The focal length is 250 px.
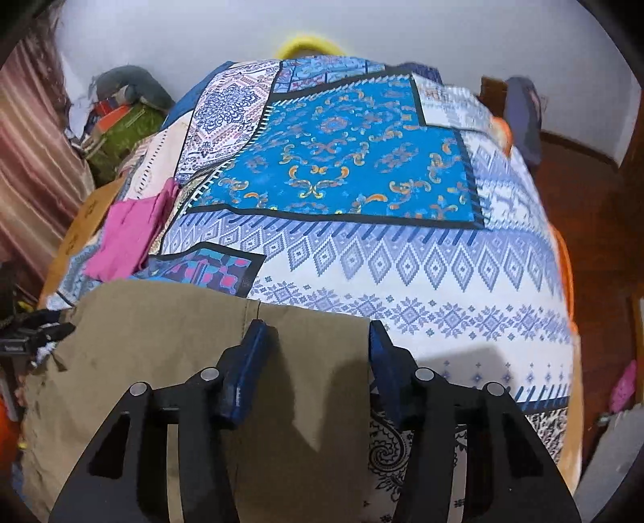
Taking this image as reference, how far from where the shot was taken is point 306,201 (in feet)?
0.615

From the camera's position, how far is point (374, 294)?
0.134m

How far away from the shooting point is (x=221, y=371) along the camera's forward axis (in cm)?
7.9

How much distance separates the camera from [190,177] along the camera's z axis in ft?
1.010

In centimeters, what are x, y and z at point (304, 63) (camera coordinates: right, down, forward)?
(-1.9, -38.5, 35.3)

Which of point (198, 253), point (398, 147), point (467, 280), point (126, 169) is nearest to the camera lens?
point (467, 280)

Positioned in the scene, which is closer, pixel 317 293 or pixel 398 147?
pixel 317 293

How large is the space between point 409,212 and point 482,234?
0.174 feet

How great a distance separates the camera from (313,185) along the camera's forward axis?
0.195 meters

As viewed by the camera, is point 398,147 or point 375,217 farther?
point 398,147

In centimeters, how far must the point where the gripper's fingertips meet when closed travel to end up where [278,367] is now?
3.1

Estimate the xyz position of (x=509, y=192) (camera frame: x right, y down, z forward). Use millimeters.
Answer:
(150, -58, 141)

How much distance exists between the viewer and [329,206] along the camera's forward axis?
0.179 meters

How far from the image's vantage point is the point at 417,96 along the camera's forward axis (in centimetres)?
22.1

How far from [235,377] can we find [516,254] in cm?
16.8

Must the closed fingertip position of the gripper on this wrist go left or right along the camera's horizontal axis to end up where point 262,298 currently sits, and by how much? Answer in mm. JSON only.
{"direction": "left", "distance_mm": 30}

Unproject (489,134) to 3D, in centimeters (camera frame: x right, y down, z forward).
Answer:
(17.9, -13.6, 17.9)

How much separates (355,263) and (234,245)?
0.081 meters

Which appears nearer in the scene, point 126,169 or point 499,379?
point 499,379

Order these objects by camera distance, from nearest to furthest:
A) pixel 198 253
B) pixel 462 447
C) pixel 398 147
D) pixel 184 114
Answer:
1. pixel 462 447
2. pixel 198 253
3. pixel 398 147
4. pixel 184 114

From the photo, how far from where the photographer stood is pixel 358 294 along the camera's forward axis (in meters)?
0.136

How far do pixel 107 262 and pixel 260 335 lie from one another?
0.388 meters

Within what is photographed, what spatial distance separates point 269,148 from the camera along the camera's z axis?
0.802 feet

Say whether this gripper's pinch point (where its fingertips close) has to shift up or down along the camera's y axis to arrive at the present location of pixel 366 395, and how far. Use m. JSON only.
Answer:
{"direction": "down", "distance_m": 0.019}

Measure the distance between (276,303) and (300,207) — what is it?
8.3cm

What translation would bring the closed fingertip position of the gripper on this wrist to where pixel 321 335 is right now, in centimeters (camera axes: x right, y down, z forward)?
(0.2, -0.5, -1.6)

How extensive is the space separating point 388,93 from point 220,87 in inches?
13.54
